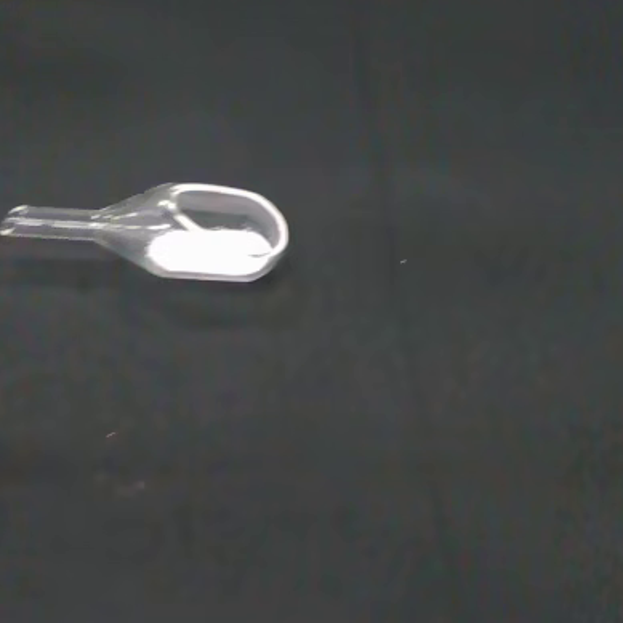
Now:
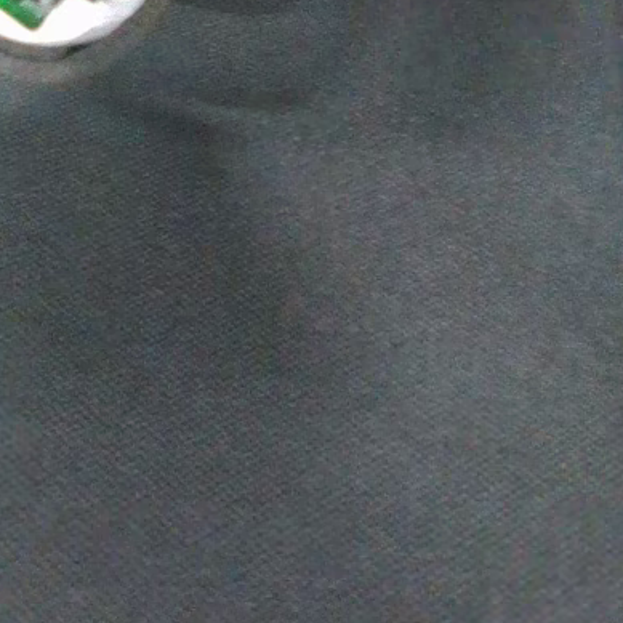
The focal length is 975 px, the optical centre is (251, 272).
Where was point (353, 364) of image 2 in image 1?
[325, 405]
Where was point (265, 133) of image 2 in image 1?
[280, 329]
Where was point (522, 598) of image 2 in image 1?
[390, 470]
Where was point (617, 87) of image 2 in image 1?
[406, 294]
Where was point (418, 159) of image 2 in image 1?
[337, 331]
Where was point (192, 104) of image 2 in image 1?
[252, 322]
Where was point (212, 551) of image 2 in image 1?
[290, 468]
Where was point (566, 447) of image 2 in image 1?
[400, 423]
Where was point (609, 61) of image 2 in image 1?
[402, 284]
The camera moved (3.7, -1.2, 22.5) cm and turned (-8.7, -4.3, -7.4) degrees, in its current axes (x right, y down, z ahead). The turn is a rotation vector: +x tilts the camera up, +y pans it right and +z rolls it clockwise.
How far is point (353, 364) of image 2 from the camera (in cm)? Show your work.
In image 1: (325, 405)
Lens distortion: small
With the camera's turn undone = (325, 405) rotated by (8.7, 4.3, 7.4) degrees = (390, 270)
Disparity in y = 270 − 364 = -94 px
Pixels from centre = 270 − 272 = -2 px
Depth = (focal length × move down − pixels from centre × move ahead) / disparity = (975 × (-1.2) − (-2) × 22.5) / (-94) = (-1170 − (-45)) / (-94) = -1125 / (-94) = 12.0 cm
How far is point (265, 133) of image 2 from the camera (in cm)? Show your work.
In image 1: (280, 329)
Lens distortion: small
With the camera's turn undone = (280, 329) rotated by (8.7, 4.3, 7.4) degrees = (356, 189)
Disparity in x = 356 − 265 = 91 px
Pixels from centre = 356 − 251 = 105 px
Depth = (focal length × move right − pixels from centre × move ahead) / disparity = (975 × 3.7 − 105 × 22.5) / 91 = (3607.5 − 2362.5) / 91 = 1245 / 91 = 13.7 cm
